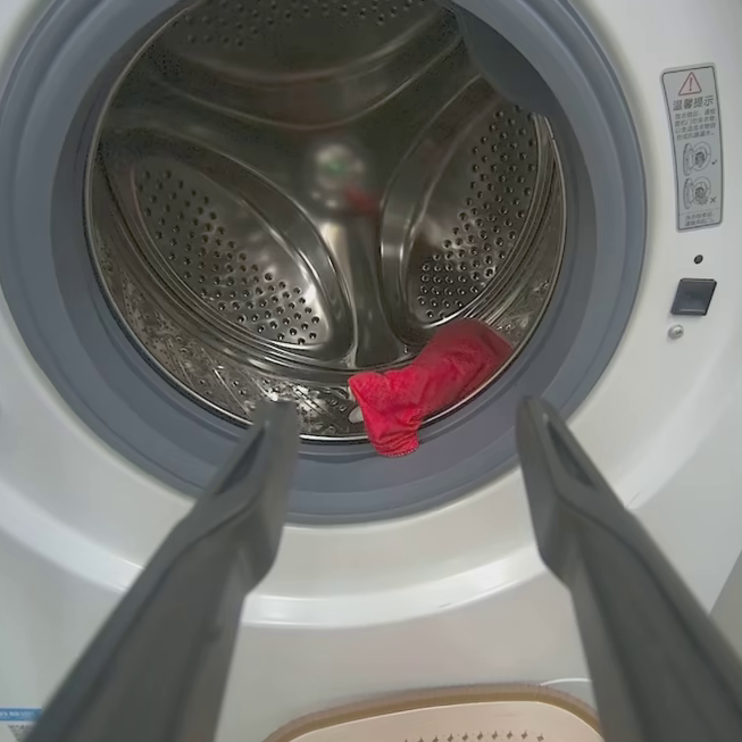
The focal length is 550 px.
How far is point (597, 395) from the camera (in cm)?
33.7
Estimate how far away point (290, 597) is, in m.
0.375
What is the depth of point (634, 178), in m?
0.273
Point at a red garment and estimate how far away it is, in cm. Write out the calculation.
Position in the image: (402, 393)
Opposite edges: (365, 423), (508, 344)
Apparent span = √((508 − 365)² + (423 − 344)²) = 163 px
True span ≈ 11.5 cm
Distance = focal length × true span ÷ apparent span = 550 × 11.5 ÷ 163 = 38.8 cm
